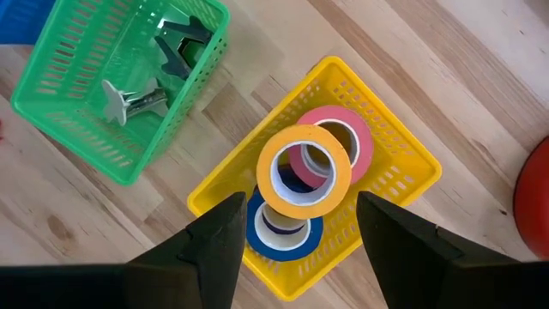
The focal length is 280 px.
Question: With y pointing up, when moving the mouse from the blue roll @ 283,236 to the pink roll @ 360,136, is the vertical offset negative or positive?
Answer: Positive

Question: To move the pink roll @ 360,136 closer to the middle of the picture, which way would it have to go, left or right?
Answer: Left

